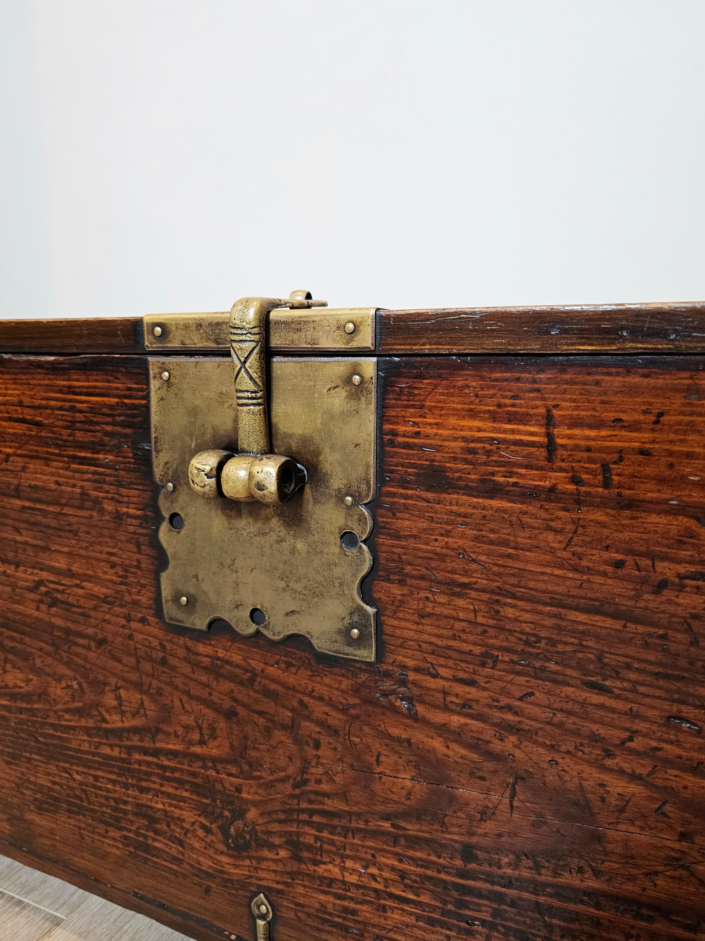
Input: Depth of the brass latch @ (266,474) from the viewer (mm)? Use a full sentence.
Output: The camera depth at the brass latch @ (266,474) is 560 mm.
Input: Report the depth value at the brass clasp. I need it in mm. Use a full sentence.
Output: The camera depth at the brass clasp is 579 mm.
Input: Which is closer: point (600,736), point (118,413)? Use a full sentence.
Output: Comparing point (600,736) and point (118,413), the smaller distance from the camera belongs to point (600,736).
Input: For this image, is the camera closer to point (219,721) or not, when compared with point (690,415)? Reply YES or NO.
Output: NO
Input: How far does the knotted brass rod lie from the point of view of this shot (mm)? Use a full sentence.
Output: The z-distance from the camera to the knotted brass rod is 575 mm.
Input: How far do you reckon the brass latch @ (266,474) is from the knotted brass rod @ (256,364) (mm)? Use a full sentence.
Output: Measured point to point, the brass latch @ (266,474) and the knotted brass rod @ (256,364) are 63 mm apart.
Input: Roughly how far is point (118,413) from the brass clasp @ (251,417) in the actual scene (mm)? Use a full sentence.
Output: In the real scene, point (118,413) and the brass clasp @ (251,417) are separated by 108 mm, point to point.
